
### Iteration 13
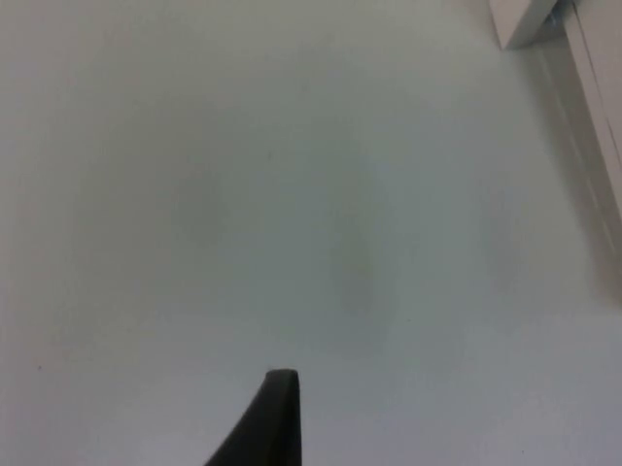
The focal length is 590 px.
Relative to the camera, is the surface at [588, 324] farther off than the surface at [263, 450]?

yep

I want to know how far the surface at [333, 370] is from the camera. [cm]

32.9 cm

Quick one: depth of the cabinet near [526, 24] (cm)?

32.0 cm


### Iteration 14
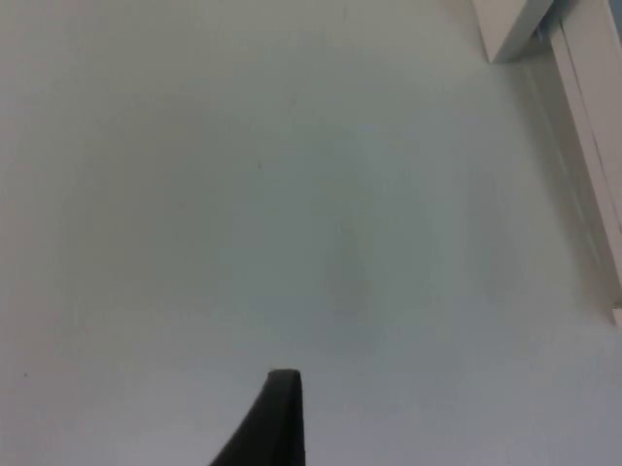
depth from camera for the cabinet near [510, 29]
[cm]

31.5 cm


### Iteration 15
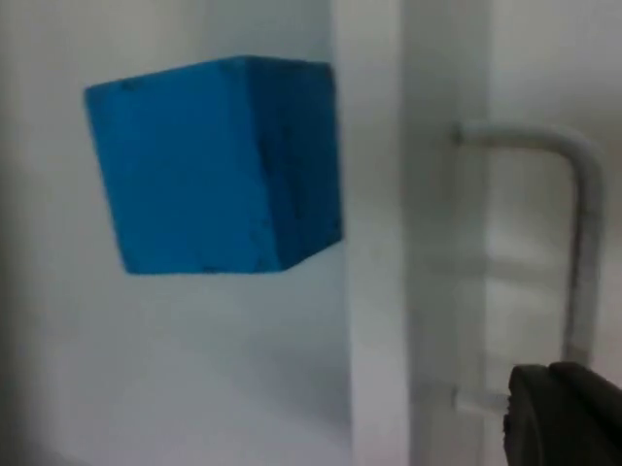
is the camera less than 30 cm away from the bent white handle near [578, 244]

yep

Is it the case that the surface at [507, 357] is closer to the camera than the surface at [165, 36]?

yep

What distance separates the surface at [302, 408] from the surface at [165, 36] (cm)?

14.7 cm

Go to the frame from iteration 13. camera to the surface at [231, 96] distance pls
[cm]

35.6 cm

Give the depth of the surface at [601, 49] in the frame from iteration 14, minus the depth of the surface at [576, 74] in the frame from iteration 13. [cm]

-6.0 cm


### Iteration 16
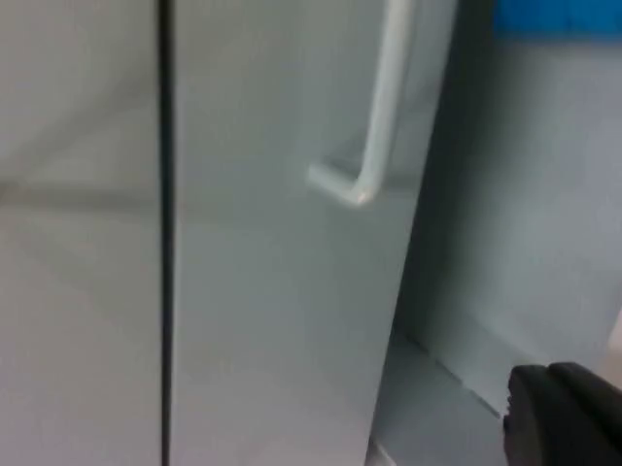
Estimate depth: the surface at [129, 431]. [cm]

17.4 cm

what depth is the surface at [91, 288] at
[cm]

15.1 cm

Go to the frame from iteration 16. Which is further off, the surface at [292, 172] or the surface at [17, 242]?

the surface at [292, 172]

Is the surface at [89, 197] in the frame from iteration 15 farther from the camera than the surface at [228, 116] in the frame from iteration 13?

nope


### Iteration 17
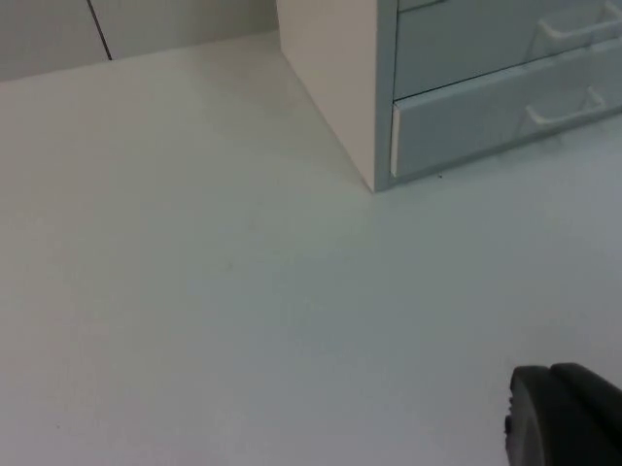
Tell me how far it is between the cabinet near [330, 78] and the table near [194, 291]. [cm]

23.8 cm

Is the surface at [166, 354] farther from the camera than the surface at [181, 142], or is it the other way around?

the surface at [181, 142]

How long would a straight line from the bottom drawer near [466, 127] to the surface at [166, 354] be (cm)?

31.3 cm

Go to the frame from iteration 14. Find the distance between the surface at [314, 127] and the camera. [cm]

35.3 cm

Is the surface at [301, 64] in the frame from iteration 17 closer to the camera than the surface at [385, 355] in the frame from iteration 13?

nope

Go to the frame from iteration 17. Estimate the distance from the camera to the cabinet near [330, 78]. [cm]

56.3 cm

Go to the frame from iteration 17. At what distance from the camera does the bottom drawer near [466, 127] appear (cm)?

51.9 cm

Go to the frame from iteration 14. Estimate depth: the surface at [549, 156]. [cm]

34.5 cm

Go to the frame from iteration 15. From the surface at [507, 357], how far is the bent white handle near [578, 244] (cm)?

3.9 cm

